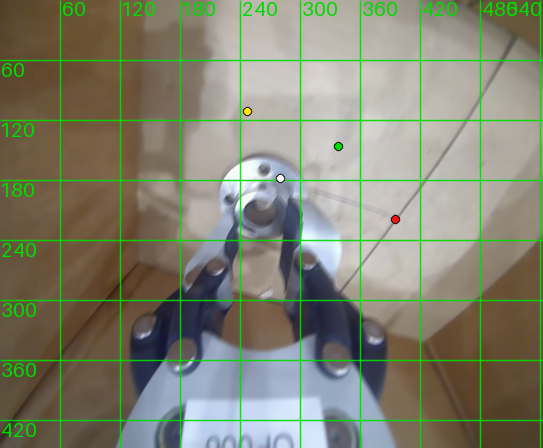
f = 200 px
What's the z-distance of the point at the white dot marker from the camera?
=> 129 millimeters
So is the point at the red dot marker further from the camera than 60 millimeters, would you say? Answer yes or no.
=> Yes
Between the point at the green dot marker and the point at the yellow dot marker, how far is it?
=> 56 millimeters
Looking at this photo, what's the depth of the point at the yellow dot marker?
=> 114 millimeters
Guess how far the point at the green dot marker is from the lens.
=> 118 millimeters
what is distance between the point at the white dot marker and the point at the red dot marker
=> 85 millimeters
